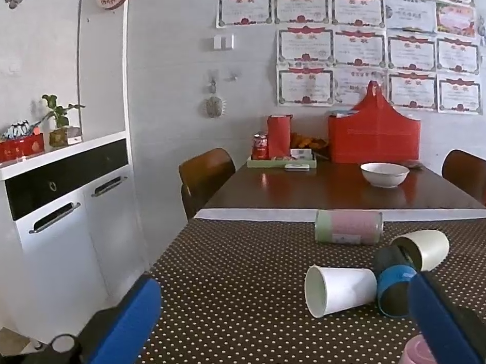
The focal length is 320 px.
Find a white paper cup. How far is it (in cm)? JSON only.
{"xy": [332, 289], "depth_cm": 40.0}
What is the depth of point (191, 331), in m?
0.391
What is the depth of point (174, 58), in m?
1.505
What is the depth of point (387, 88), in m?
1.487
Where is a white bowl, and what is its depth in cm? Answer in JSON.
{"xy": [384, 175], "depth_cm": 100.0}
